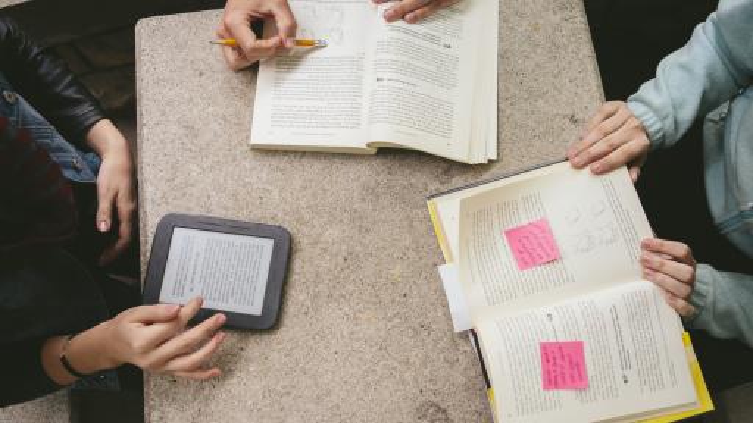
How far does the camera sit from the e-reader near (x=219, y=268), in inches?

About 36 inches.

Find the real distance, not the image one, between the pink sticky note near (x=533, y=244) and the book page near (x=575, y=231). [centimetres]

About 5 centimetres.

